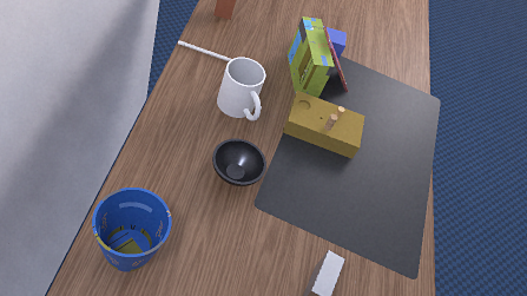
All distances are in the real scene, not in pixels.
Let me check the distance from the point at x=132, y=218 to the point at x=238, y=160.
211 millimetres
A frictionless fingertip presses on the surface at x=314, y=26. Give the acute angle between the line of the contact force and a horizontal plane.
90 deg
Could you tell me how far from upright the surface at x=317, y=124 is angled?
89 deg
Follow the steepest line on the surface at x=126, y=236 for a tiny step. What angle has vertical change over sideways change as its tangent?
2 deg
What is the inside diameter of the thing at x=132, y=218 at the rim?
92 millimetres
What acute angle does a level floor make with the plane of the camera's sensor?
40 deg
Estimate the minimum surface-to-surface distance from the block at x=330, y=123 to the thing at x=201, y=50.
119 millimetres
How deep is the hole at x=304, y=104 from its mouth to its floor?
5 millimetres
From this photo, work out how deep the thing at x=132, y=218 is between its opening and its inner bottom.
82 millimetres
